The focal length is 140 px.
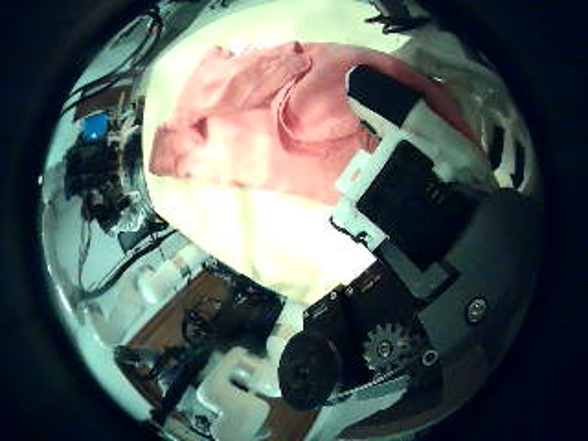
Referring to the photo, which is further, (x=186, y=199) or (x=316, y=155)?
(x=186, y=199)

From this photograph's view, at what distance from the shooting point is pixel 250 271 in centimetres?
39.5

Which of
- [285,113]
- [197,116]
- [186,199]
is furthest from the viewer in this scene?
[186,199]

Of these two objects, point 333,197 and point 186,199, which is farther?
point 186,199

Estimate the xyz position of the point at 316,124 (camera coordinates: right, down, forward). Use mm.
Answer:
(41, -136, 177)

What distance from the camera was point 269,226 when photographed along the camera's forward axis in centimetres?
29.4

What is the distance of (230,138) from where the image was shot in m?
0.237

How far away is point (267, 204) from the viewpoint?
0.890 ft

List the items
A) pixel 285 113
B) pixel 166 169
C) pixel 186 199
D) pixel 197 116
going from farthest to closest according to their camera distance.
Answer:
pixel 186 199 → pixel 166 169 → pixel 197 116 → pixel 285 113

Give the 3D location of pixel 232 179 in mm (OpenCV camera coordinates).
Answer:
(-120, -80, 276)

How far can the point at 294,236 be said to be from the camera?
0.279 metres

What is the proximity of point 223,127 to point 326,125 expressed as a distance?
0.200 meters

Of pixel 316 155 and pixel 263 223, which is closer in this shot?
pixel 316 155

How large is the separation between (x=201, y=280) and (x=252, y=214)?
1.737 metres

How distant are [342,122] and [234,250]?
1.297 ft

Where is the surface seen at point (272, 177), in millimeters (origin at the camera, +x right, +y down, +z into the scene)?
(-29, -71, 242)

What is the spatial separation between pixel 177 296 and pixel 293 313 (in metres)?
1.635

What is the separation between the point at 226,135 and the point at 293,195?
0.596 feet

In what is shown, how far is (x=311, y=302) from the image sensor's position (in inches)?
14.11

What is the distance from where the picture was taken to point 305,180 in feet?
0.732

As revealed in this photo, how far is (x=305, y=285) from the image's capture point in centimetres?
33.4

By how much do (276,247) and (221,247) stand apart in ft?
0.672

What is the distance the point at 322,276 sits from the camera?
30.0cm
